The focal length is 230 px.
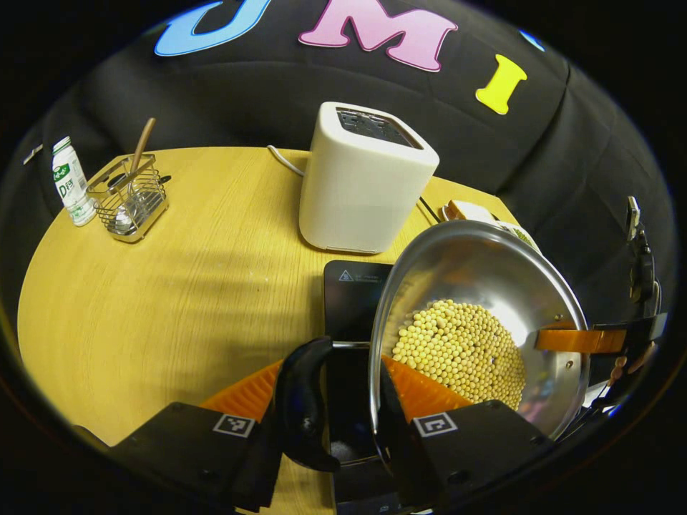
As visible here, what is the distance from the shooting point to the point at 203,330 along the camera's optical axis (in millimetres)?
196

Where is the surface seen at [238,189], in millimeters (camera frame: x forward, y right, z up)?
(346, -175, 131)

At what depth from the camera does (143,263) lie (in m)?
0.215

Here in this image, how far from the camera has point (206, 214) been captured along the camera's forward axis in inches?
11.60

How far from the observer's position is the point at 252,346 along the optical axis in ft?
0.664

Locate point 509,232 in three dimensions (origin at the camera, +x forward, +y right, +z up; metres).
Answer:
(0.197, 0.175, 0.031)

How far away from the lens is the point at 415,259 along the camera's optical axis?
0.160 m

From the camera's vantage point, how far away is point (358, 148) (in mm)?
182

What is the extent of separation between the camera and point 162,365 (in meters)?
0.153

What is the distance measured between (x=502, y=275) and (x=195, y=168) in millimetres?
542

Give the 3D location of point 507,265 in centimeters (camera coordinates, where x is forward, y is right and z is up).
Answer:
(20.6, 17.9, -0.8)

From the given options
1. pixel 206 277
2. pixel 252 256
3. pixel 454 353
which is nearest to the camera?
pixel 454 353

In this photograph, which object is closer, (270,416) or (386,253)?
(270,416)

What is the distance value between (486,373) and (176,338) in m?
0.315

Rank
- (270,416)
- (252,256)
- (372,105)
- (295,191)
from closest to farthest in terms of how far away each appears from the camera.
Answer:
(270,416), (252,256), (295,191), (372,105)

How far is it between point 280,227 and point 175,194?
0.210 metres

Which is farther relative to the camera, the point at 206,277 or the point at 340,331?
the point at 206,277

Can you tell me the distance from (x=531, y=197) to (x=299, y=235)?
1.008 meters

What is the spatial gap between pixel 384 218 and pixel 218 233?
0.217 m

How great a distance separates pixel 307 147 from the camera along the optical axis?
1.864 ft

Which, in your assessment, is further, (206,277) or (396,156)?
(206,277)

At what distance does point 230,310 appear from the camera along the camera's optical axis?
0.221 metres

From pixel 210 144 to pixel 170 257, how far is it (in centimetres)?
45.4
